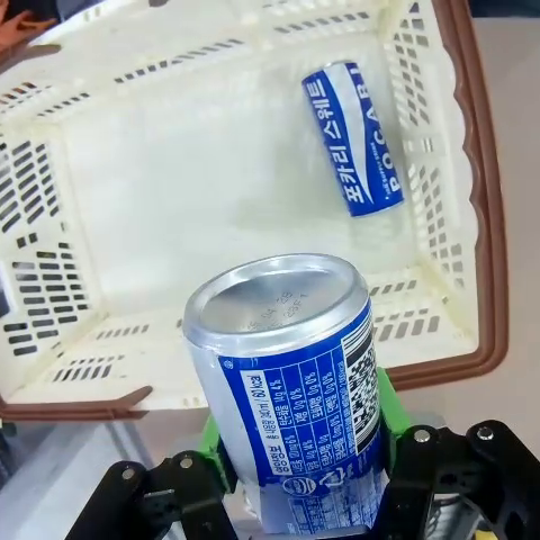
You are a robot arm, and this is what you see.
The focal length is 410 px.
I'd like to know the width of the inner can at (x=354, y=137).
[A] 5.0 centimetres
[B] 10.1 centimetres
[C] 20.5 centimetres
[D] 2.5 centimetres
[A] 5.0 centimetres
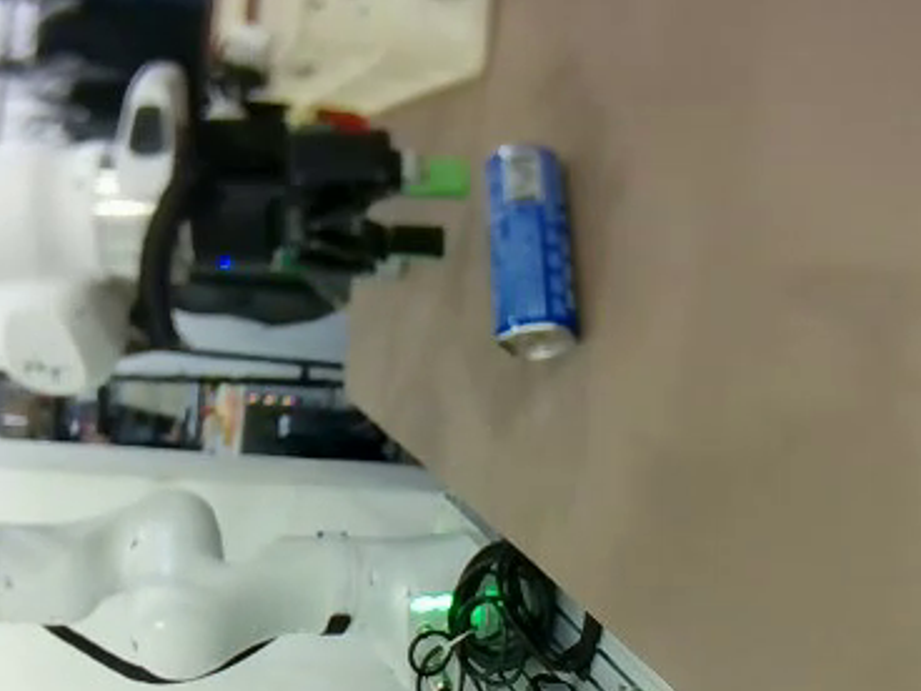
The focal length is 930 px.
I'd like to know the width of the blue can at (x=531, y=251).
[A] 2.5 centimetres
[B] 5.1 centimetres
[B] 5.1 centimetres
